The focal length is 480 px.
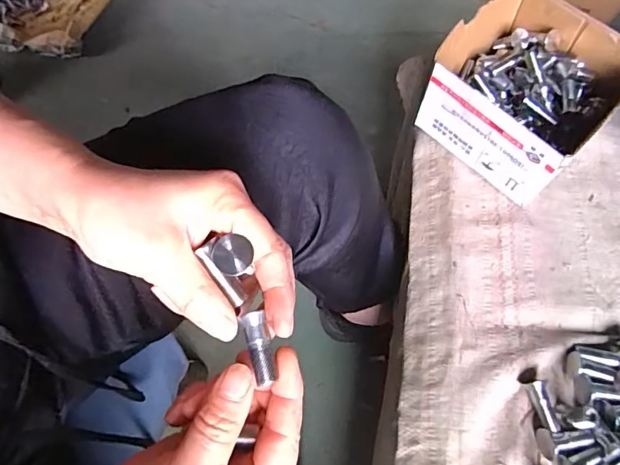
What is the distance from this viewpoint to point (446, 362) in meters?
0.363

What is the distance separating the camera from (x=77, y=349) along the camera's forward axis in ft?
1.266

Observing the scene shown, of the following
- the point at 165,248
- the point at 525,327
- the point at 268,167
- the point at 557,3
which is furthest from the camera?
the point at 557,3

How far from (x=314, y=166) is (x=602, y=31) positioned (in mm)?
309

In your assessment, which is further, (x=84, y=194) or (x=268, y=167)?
(x=268, y=167)

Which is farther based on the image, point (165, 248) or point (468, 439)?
point (468, 439)

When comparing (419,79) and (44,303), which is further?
(419,79)

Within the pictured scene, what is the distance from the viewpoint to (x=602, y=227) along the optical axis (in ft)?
1.357

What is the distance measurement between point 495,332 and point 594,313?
8.4 cm

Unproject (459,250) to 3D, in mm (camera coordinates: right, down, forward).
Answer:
(126, 14, 400)

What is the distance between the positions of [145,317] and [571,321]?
0.334 metres

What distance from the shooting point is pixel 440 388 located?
0.356 meters

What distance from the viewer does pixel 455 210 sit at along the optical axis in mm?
416

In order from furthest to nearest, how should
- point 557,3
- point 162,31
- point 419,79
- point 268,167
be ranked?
point 162,31, point 419,79, point 557,3, point 268,167

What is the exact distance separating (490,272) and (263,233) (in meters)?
0.241

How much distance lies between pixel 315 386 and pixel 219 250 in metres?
0.473

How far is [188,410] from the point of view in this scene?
237mm

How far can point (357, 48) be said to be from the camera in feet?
3.053

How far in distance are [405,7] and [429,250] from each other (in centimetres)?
75.2

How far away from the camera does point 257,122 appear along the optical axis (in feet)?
0.946

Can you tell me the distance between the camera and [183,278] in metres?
0.222

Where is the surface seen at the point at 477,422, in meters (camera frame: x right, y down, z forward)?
(0.118, 0.132, 0.344)

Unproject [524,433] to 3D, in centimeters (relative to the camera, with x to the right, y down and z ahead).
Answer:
(15.1, 14.1, 34.5)
